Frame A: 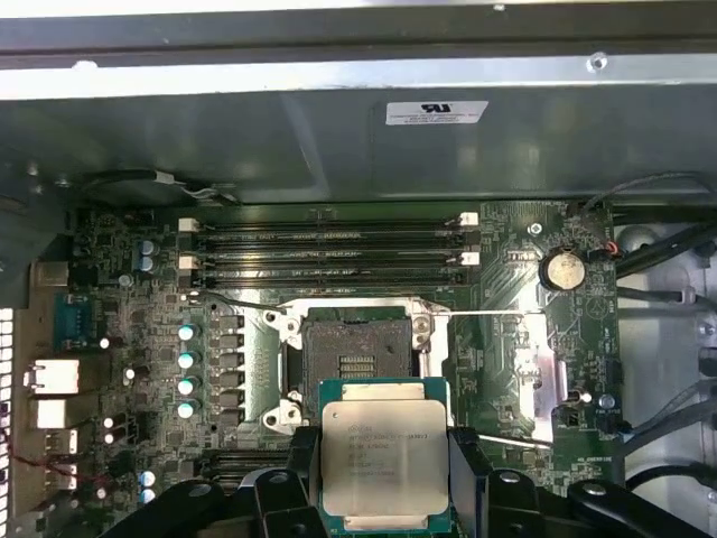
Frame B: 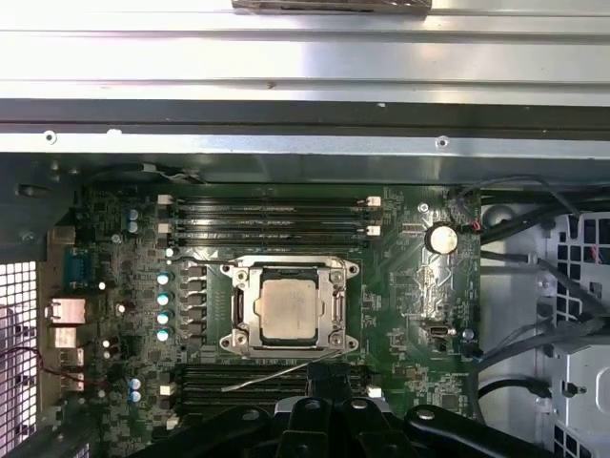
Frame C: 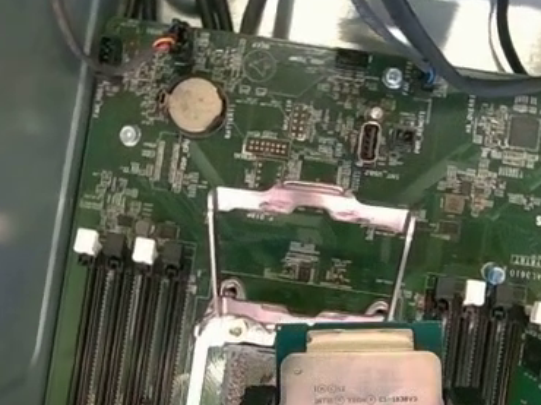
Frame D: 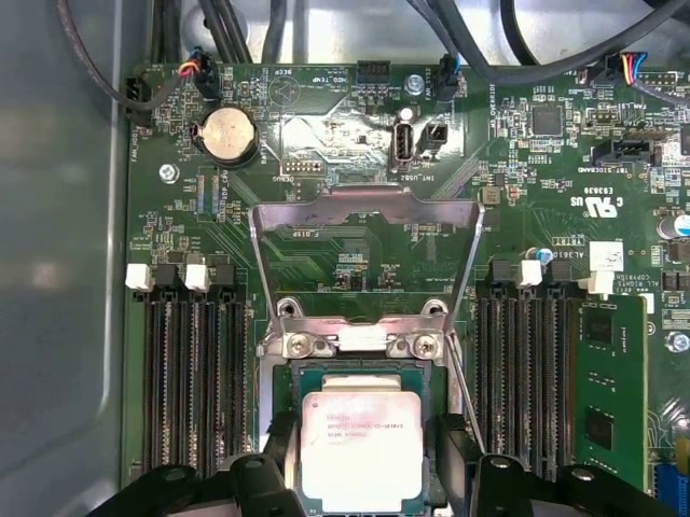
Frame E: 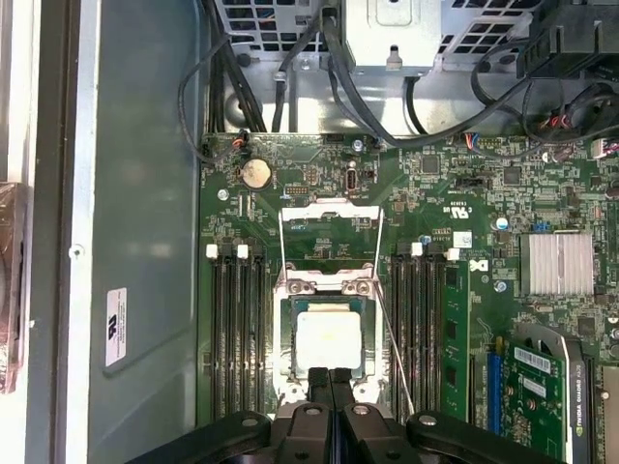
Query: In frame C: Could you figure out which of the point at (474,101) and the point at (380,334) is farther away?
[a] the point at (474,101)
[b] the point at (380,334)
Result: a
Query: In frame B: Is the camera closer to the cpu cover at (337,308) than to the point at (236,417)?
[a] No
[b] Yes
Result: a
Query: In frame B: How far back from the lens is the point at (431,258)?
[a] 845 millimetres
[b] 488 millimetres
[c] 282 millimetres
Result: c
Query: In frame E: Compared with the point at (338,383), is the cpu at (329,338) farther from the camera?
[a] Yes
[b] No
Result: a
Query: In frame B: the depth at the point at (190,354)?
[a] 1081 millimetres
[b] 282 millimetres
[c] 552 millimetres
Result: b
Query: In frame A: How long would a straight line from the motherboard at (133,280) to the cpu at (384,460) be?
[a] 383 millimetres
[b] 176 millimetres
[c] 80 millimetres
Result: b
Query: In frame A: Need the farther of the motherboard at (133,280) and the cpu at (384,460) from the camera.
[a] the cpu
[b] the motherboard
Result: b
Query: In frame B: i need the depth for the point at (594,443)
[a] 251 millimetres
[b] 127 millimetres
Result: a
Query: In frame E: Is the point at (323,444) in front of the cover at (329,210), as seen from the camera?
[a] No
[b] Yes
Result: b
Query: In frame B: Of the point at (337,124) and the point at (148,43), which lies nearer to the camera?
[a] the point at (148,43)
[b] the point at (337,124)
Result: b
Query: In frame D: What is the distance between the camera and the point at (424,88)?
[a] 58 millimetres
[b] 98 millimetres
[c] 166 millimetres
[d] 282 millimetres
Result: c
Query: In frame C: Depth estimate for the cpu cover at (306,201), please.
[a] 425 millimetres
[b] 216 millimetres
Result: b
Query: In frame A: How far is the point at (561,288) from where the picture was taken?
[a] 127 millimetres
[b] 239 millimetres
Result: b
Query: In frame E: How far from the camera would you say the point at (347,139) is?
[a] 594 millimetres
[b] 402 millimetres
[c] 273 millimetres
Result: c
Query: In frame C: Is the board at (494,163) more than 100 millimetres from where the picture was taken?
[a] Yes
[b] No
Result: a
